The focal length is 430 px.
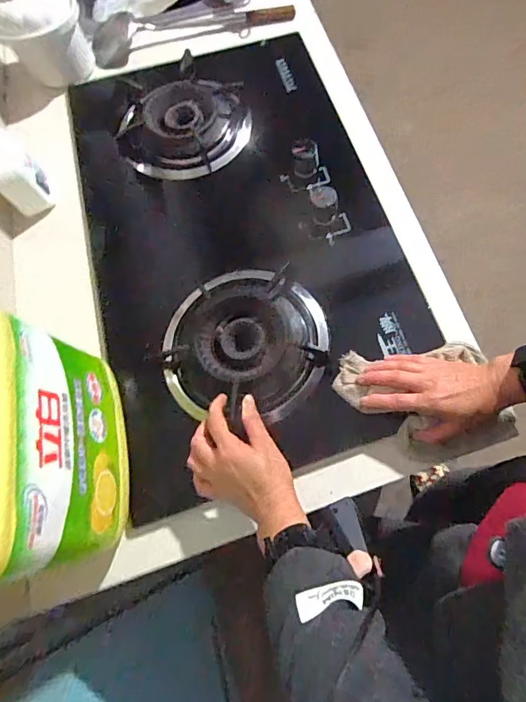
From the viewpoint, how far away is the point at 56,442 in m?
0.448

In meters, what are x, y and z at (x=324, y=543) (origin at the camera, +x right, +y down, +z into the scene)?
(0.062, 0.172, 0.418)

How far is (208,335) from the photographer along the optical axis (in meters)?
0.594

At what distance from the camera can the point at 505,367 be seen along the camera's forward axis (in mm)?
468

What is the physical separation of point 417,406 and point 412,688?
259 mm

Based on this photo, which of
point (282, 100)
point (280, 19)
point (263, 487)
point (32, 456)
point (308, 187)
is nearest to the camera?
point (32, 456)

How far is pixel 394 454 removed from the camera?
0.550 meters

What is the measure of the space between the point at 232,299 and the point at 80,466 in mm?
259

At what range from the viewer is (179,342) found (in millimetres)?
588

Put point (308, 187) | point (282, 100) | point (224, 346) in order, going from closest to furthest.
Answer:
point (224, 346)
point (308, 187)
point (282, 100)

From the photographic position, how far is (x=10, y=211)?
79.0 centimetres

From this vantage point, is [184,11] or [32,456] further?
[184,11]

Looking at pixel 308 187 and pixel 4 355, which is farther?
pixel 308 187

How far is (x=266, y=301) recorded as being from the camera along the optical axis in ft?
1.977

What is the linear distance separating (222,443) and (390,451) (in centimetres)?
21.2

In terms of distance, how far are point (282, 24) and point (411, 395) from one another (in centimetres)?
86.0

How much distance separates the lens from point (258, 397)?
0.573 metres

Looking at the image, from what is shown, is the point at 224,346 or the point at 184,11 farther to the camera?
the point at 184,11

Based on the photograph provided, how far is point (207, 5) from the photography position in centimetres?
94.0

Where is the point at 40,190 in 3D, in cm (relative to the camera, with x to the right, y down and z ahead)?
(-36.0, -27.5, 76.2)

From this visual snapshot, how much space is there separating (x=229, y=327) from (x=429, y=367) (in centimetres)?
26.6

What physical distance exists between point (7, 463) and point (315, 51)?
908 mm

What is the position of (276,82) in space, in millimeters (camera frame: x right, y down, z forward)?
(30, -524, 788)
